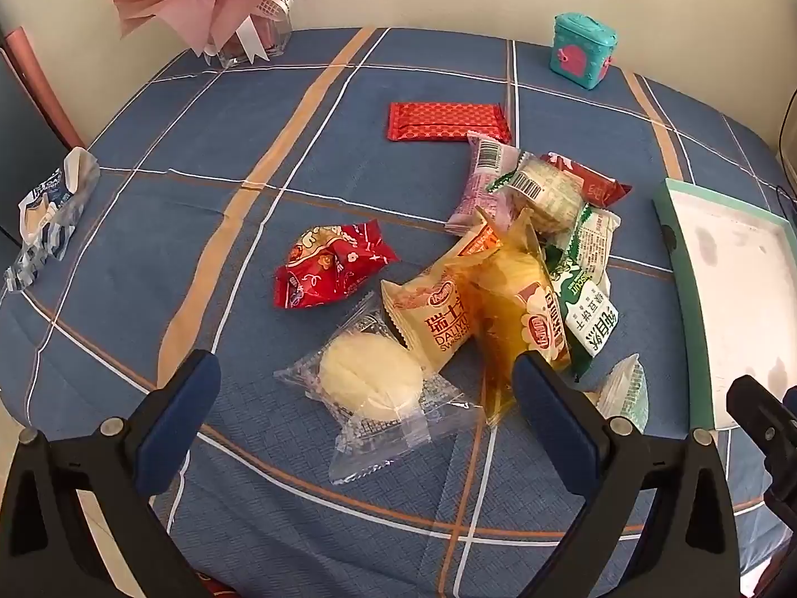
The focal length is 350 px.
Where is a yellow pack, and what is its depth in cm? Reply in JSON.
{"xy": [520, 312], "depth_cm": 16.0}
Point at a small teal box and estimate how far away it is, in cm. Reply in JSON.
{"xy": [582, 43], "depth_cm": 30.5}
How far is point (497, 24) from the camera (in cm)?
44.3
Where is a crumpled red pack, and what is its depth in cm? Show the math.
Pixel: (330, 270)
Edges: (275, 276), (391, 247)
Apparent size = √((391 - 275)² + (276 - 247)²) = 120 px
True size ≈ 7.9 cm
Depth = focal length · true size / apparent size = 350 · 7.9 / 120 = 23.0 cm
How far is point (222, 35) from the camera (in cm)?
34.6
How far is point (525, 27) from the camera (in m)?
0.428
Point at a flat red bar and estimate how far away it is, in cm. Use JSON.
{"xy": [447, 122], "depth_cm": 31.4}
